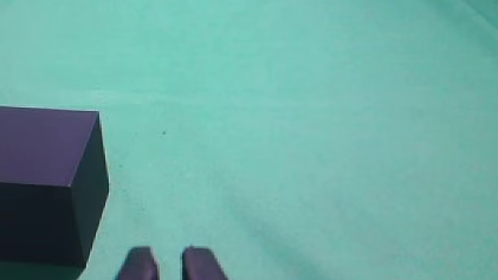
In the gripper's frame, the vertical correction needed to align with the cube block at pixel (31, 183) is 5.4 centimetres down.
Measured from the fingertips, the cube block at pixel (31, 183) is 14.0 centimetres away.
